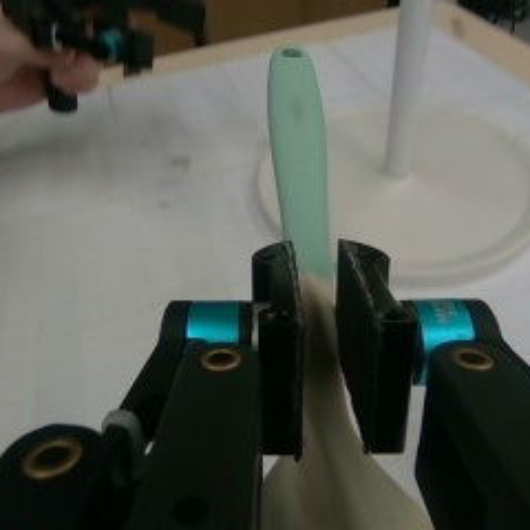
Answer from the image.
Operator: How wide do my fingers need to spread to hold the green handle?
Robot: About 0.6 in.
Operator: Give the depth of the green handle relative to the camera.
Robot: About 6.3 in.
